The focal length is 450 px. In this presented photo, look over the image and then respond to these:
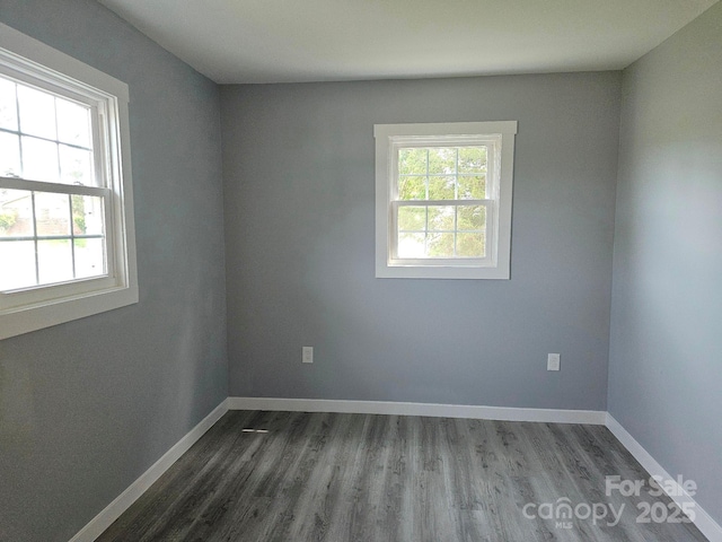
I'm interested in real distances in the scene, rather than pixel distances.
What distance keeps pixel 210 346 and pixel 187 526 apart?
132 cm

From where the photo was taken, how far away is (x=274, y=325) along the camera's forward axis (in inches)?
138

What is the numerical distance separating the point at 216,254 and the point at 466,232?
1.87m

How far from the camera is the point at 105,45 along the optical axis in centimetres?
212

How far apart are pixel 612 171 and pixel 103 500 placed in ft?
11.9

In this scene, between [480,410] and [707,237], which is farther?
[480,410]

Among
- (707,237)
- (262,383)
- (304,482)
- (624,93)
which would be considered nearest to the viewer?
(707,237)

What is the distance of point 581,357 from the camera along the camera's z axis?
3273mm

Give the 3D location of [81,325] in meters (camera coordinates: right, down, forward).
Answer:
(-1.24, 0.24, 1.99)

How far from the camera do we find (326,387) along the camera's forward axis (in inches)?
139

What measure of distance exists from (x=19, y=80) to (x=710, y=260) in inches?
122

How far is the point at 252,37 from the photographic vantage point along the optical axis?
247 centimetres

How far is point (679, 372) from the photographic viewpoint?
7.80 ft

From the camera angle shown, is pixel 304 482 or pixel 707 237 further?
pixel 304 482

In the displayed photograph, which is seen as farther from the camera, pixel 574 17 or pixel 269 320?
pixel 269 320

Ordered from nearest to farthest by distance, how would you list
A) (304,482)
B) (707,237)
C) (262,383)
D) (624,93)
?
(707,237) → (304,482) → (624,93) → (262,383)

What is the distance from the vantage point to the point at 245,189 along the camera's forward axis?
3430 mm

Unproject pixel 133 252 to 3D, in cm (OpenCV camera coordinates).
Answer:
(-119, -10, 235)

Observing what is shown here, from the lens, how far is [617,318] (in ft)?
10.2

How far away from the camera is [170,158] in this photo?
2707 mm

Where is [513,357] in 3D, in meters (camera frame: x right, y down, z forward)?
(1.14, 0.64, 3.34)

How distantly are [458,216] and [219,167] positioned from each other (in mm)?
1831

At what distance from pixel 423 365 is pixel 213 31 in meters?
2.58
